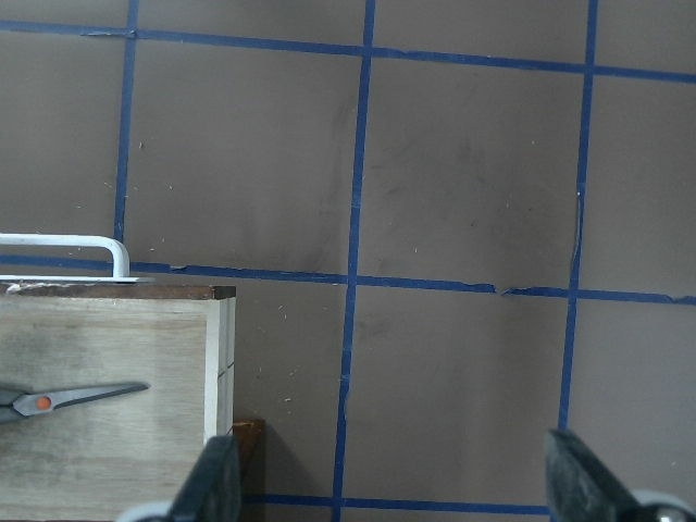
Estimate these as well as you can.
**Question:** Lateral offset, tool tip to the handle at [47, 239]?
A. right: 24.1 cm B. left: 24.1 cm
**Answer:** B. left: 24.1 cm

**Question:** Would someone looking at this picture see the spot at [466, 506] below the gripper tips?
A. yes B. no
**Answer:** A. yes

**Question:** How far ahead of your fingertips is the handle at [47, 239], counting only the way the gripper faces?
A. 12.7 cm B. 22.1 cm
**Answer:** B. 22.1 cm

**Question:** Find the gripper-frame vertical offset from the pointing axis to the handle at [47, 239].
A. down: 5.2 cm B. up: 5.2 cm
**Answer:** B. up: 5.2 cm

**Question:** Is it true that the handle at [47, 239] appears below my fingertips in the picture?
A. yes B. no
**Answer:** B. no

